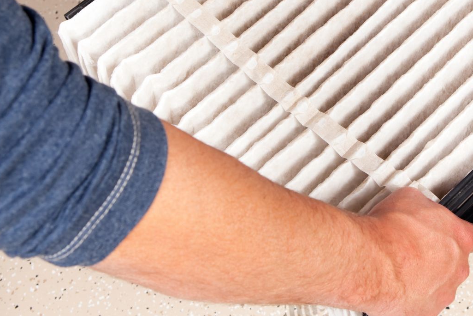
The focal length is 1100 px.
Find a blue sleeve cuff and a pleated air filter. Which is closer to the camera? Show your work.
Blue sleeve cuff: pixel (122, 192), depth ~ 82.4 cm
Pleated air filter: pixel (363, 19), depth ~ 113.9 cm
Depths: 82.4 < 113.9
Answer: blue sleeve cuff
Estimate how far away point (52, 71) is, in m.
0.785
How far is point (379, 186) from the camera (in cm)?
103.4
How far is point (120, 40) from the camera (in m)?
1.110
